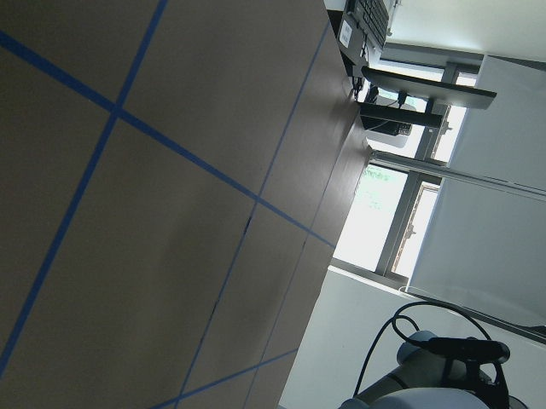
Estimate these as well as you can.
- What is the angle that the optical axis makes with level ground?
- 23°.
